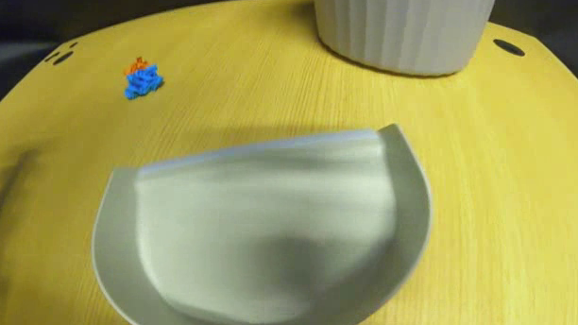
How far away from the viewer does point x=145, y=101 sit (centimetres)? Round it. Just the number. 29
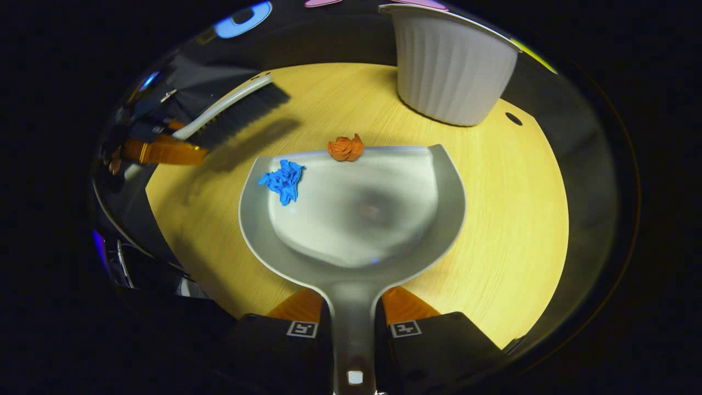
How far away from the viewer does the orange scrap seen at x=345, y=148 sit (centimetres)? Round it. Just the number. 17
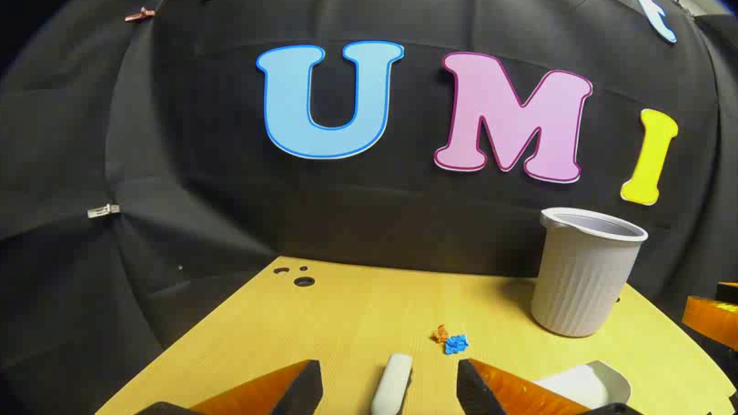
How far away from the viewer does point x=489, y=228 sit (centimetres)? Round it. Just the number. 65
